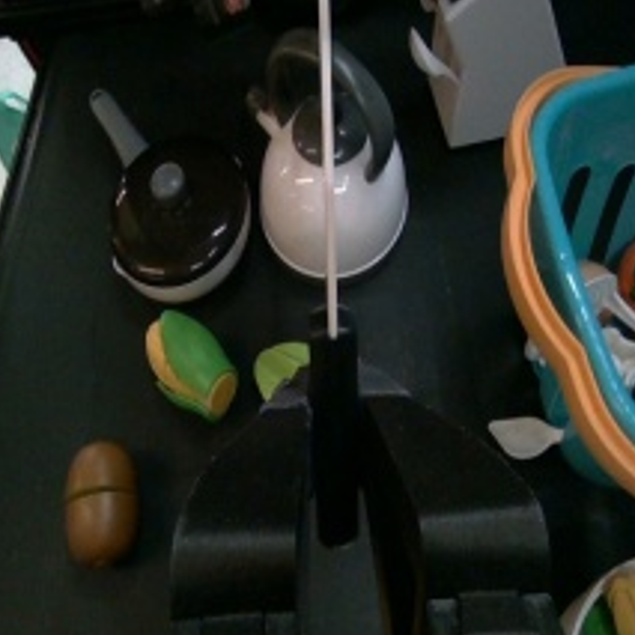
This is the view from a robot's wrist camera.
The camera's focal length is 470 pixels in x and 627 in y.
**Question:** Does the photo show a white kettle?
**Answer:** Yes.

**Question:** Tell me the distance from the viewpoint to the black pan at column 177, row 219. Write not visible for anything that's not in the picture.
**Answer:** 363 mm.

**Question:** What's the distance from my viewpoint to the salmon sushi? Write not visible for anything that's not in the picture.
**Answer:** not visible

**Question:** Locate a white knife block with one point. Write not visible for anything that's not in the picture.
**Answer:** column 493, row 34

